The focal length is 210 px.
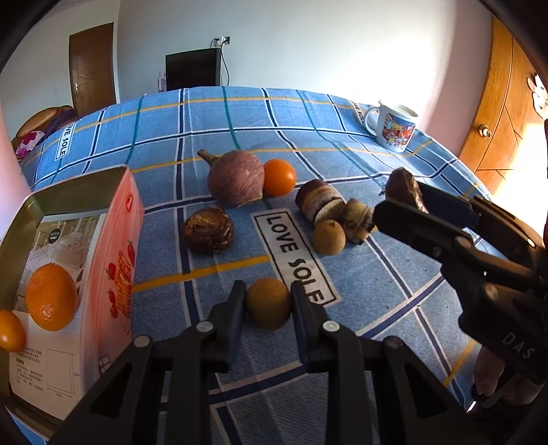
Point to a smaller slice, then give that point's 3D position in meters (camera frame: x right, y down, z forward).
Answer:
[358, 219], at (0.070, -0.011, 0.151)

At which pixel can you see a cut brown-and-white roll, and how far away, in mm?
(320,201), 158 mm

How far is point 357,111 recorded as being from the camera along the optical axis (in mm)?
394

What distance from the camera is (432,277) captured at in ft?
0.49

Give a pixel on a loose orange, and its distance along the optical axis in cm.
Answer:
[279, 177], 18.3 cm

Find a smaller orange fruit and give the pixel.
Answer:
(10,330)

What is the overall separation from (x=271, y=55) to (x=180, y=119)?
123.0 centimetres

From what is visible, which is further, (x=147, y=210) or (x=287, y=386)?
(x=147, y=210)

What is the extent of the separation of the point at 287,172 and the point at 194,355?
16.5 cm

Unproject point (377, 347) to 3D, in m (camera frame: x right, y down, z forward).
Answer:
(0.044, 0.045, 0.066)

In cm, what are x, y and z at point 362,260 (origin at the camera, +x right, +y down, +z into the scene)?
(7.7, 2.1, 15.8)

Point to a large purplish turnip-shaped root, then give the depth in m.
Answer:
(235, 178), 0.151 m

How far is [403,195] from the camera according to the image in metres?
0.09

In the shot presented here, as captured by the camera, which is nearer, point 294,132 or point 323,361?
point 323,361

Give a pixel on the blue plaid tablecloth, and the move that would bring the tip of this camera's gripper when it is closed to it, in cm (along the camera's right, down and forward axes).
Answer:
(377, 281), offset (8.5, 0.2, 1.4)

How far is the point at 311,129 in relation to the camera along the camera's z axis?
0.34m

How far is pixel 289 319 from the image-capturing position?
0.12 m

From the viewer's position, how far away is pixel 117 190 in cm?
11.3

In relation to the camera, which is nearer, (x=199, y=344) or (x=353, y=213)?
(x=199, y=344)

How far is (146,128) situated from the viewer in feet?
0.84

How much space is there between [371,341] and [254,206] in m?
0.14

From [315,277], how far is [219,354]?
0.305 ft

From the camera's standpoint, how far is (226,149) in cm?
25.4
